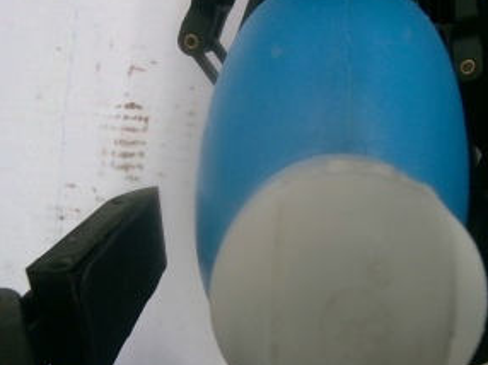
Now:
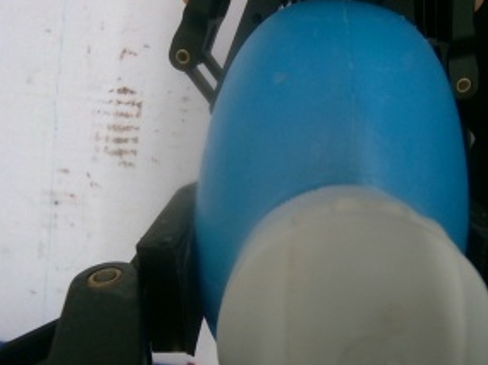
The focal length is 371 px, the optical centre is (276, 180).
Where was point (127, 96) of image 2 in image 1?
[134, 111]
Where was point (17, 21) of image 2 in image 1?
[30, 40]
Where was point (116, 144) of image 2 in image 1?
[123, 158]
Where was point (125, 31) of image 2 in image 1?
[133, 48]
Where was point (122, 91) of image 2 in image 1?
[129, 106]
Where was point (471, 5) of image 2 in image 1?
moved
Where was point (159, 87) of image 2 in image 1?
[166, 102]
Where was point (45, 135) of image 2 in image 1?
[52, 150]
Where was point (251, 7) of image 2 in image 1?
moved
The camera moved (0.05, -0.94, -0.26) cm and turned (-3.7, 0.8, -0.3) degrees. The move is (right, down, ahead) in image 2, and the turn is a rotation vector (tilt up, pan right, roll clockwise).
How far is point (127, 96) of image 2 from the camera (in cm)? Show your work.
Match in image 1: (134, 111)
Lens distortion: small
Without the rotation = (134, 111) rotated by (3.7, -0.8, 0.3) degrees = (126, 85)
Parallax in y = 85 - 96 = -11 px
Pixels from centre = 85 - 180 = -95 px
Depth = (focal length × move down - pixels from centre × move ahead) / parallax = (371 × (-0.94) - (-95) × (-0.26)) / (-11) = (-348.74 - 24.7) / (-11) = -373.44 / (-11) = 33.9 cm
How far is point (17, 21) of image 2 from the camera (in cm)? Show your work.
Match in image 1: (30, 40)
Lens distortion: small
Without the rotation = (30, 40) rotated by (3.7, -0.8, 0.3) degrees = (16, 9)
Parallax in y = 9 - 21 = -12 px
Pixels from centre = 9 - 180 = -171 px
Depth = (focal length × move down - pixels from centre × move ahead) / parallax = (371 × (-0.94) - (-171) × (-0.26)) / (-12) = (-348.74 - 44.46) / (-12) = -393.2 / (-12) = 32.8 cm
